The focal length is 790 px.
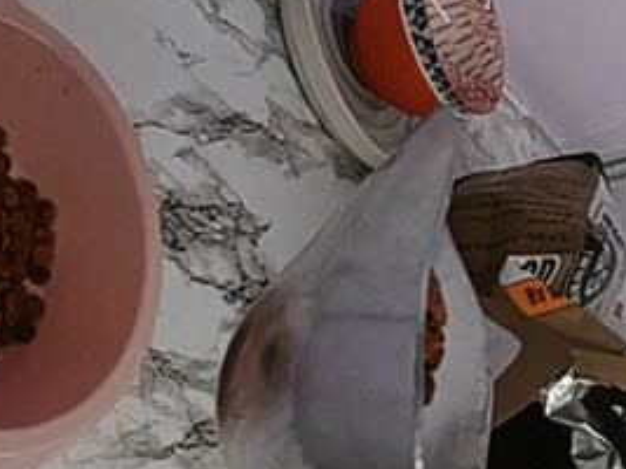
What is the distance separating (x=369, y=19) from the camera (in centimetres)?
47.1

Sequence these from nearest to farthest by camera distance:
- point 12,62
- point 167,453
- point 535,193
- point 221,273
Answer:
1. point 12,62
2. point 167,453
3. point 221,273
4. point 535,193

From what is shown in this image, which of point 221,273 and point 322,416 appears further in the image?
point 221,273

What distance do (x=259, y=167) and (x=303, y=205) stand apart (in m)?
0.040

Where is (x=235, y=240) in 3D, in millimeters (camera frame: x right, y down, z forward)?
(-38, 3, 386)

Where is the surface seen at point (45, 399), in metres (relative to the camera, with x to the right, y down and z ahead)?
(-0.083, 0.051, 0.232)

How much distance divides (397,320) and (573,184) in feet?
1.451

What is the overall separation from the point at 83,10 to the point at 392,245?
0.870ft

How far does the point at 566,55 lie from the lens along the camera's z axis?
2.579 feet

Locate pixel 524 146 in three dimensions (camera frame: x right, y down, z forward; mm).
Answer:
(221, -92, 807)

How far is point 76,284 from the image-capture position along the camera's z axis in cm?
26.9

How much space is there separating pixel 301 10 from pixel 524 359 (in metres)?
0.232

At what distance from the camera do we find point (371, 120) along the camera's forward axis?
0.506 metres

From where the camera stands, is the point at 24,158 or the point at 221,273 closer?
the point at 24,158

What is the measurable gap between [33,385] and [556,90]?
2.422 ft

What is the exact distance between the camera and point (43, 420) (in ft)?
0.711

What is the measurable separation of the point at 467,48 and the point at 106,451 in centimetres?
37.4

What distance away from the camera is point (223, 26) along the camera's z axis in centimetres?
41.3

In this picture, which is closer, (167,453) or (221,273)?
(167,453)

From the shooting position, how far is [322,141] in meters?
0.470

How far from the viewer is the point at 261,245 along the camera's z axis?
0.402 m

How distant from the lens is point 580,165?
0.536 meters

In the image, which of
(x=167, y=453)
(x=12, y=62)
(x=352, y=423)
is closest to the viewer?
(x=352, y=423)
